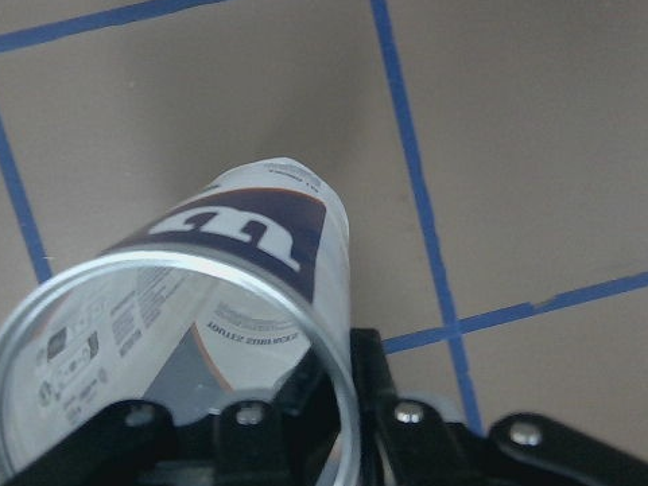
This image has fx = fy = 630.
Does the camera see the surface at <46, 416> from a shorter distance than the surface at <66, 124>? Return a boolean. true
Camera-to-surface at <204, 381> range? approximately 240 mm
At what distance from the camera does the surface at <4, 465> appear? approximately 161 mm
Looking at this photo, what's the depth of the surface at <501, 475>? approximately 107 mm
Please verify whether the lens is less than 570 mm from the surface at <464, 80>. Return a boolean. true
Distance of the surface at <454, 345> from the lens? approximately 417 mm
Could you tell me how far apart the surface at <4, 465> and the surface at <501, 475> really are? approximately 126 mm
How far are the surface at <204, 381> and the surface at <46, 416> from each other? approximately 74 mm
